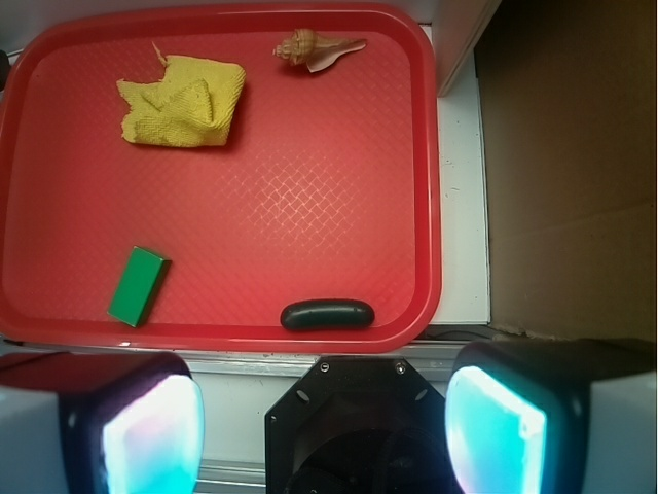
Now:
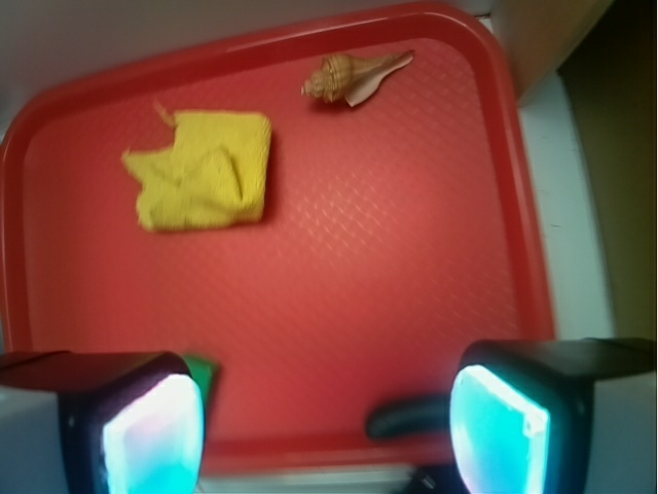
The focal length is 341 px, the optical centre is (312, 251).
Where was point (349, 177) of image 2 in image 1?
[300, 126]
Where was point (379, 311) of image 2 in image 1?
[309, 233]
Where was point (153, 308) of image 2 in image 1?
[121, 208]
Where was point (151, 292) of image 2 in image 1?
[122, 195]
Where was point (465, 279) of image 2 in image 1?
[379, 218]
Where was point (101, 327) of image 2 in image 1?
[72, 219]
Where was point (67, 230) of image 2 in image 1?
[58, 135]
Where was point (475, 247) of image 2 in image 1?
[390, 194]
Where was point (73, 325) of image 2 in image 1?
[47, 215]
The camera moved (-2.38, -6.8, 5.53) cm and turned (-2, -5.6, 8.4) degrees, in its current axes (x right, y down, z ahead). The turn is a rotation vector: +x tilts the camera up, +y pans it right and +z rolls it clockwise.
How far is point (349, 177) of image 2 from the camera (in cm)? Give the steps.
Same point in image 1: (300, 126)
Lens distortion: small
Corrected for the turn = (300, 126) rotated by (2, 5.6, -8.4) degrees = (314, 113)
Parallax in y = 113 - 177 = -64 px
Pixels from centre = 113 - 251 = -138 px
Depth = (focal length * move down - pixels from centre * move ahead) / parallax = (341 * (-6.8) - (-138) * 5.53) / (-64) = (-2318.8 - (-763.14)) / (-64) = -1555.66 / (-64) = 24.3 cm
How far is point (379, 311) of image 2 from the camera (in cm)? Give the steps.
Same point in image 1: (309, 233)
Lens distortion: small
Corrected for the turn = (309, 233) rotated by (2, 5.6, -8.4) degrees = (339, 219)
Parallax in y = 219 - 311 = -92 px
Pixels from centre = 219 - 251 = -32 px
Depth = (focal length * move down - pixels from centre * move ahead) / parallax = (341 * (-6.8) - (-32) * 5.53) / (-92) = (-2318.8 - (-176.96)) / (-92) = -2141.84 / (-92) = 23.3 cm
